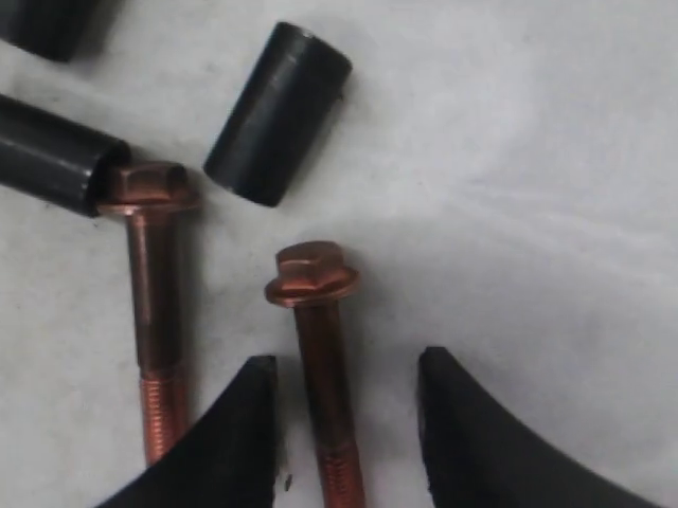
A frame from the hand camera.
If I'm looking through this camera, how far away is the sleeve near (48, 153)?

10.2 cm.

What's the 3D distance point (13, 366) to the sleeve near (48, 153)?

5.7 cm.

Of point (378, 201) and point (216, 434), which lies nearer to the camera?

Point (216, 434).

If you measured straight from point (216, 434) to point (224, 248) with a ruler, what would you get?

4.7 cm.

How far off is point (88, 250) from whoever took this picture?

12.0 cm.

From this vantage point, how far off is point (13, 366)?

12.5 cm.

